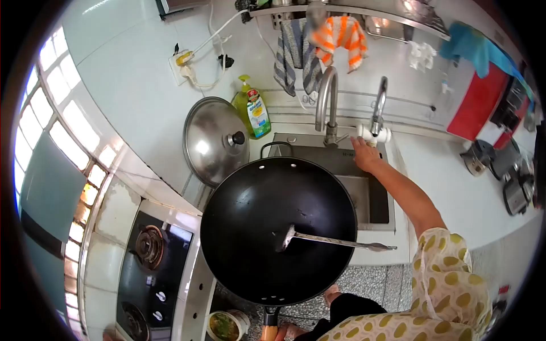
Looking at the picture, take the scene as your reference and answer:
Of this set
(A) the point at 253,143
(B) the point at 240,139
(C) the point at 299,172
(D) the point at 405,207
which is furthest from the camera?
(A) the point at 253,143

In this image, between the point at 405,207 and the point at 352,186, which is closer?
the point at 405,207

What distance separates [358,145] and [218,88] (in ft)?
1.752

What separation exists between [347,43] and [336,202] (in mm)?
418

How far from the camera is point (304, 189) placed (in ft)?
1.453

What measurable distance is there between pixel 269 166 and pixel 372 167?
10.86 inches

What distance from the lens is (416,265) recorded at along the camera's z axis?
0.593 feet

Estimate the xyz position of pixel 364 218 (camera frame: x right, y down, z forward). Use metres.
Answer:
(0.392, 0.255, 0.752)

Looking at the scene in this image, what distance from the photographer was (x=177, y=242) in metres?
0.537

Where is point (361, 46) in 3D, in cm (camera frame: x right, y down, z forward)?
(19.5, -29.8, 32.9)

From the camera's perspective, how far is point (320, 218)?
0.414 m

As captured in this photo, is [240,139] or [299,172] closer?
[299,172]

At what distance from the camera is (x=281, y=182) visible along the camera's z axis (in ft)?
1.532

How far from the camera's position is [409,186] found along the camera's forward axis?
1.012 feet

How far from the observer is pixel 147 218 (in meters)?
0.959

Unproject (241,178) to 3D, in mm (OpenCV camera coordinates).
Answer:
(-113, 34, 472)

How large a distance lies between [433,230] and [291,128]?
0.707 metres

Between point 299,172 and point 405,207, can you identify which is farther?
point 299,172

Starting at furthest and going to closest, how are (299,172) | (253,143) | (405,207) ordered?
1. (253,143)
2. (299,172)
3. (405,207)

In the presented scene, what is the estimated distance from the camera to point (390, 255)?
430mm

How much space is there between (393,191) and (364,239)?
0.232 meters

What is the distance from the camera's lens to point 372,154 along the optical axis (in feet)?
1.443

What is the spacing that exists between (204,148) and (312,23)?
0.479 metres
